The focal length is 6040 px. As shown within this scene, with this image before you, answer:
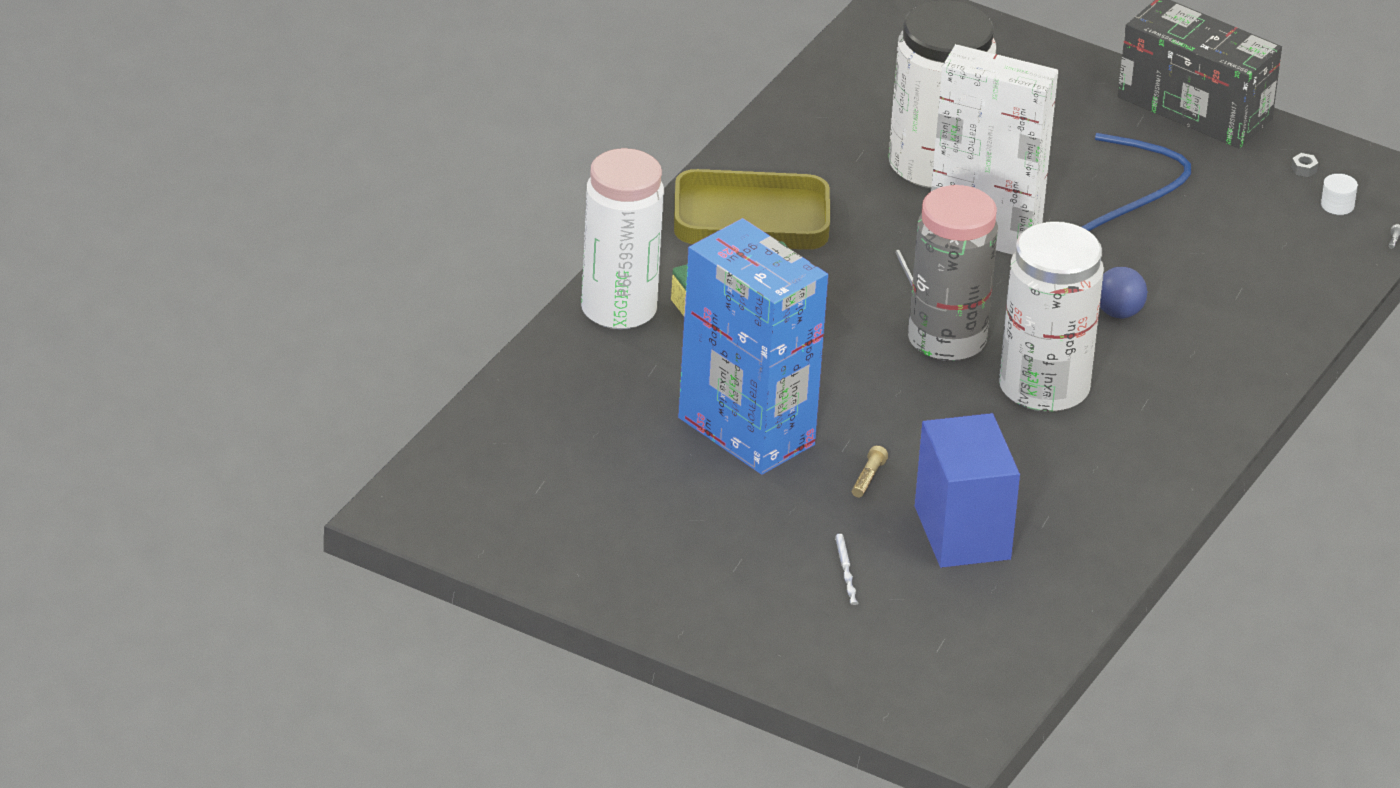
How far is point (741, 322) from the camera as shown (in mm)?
4766

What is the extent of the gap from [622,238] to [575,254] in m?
1.668

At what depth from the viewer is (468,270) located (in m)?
6.541

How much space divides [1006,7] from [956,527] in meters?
2.339

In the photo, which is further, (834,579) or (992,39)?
(992,39)

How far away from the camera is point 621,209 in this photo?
4.891m

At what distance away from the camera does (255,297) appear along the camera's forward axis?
648.4cm

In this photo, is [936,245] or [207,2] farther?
[207,2]

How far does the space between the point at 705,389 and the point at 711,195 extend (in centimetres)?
32.7

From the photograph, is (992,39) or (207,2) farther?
(207,2)

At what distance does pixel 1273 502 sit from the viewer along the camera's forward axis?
20.645ft

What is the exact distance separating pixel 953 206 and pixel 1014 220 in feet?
0.572

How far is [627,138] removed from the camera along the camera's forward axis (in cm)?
675.0

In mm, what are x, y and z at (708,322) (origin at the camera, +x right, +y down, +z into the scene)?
(7, -57, 4799)

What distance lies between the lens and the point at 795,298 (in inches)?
186.70

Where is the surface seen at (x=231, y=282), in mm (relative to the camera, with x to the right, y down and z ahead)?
(-504, -120, 6503)

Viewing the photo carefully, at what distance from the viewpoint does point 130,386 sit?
635.2 centimetres
